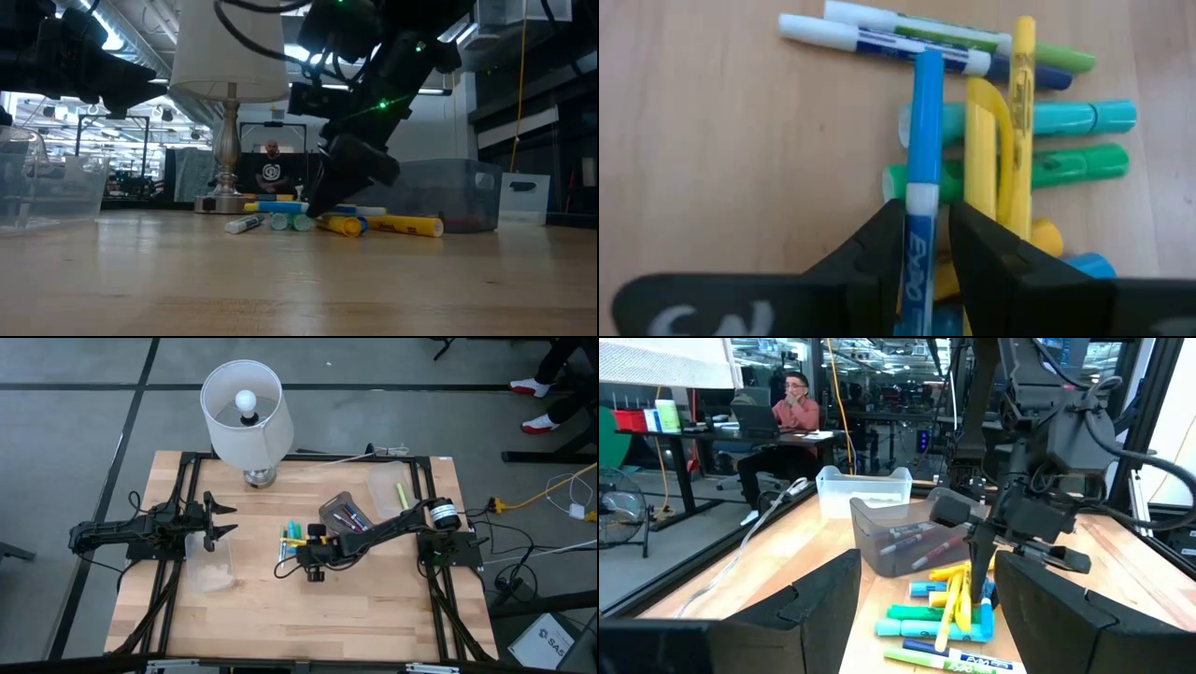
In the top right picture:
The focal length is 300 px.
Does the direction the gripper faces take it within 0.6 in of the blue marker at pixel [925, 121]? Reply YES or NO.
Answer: NO
